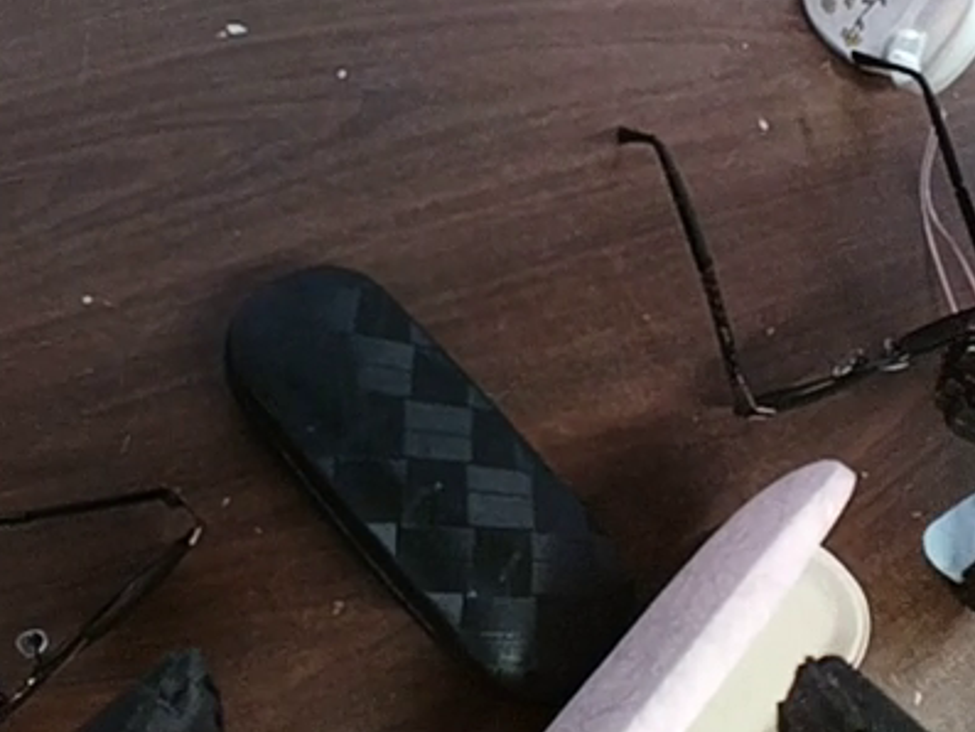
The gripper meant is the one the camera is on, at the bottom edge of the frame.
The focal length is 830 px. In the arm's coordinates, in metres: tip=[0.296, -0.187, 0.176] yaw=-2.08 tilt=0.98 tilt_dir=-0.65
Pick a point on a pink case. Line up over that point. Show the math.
Pink case: pixel (683, 647)
Where the gripper would land: (396, 716)
Offset right in the image ≈ 0.062 m
Offset up in the image ≈ 0.015 m
Image right, in the arm's axes = (cos(yaw), sin(yaw)) = (cos(-2.08), sin(-2.08)) = (-0.487, -0.873)
Image up, in the arm's axes = (-sin(yaw), cos(yaw)) = (0.873, -0.487)
Move = offset right * image right + offset up * image up = 0.062 * (-0.487, -0.873) + 0.015 * (0.873, -0.487) = (-0.017, -0.061) m
New position = tip + move = (0.296, -0.187) + (-0.017, -0.061) = (0.279, -0.248) m
Distance to move = sqrt((-0.017)^2 + (-0.061)^2) = 0.063 m
Lined up before the move (within 0.02 m)? 0.063 >= 0.02, so no
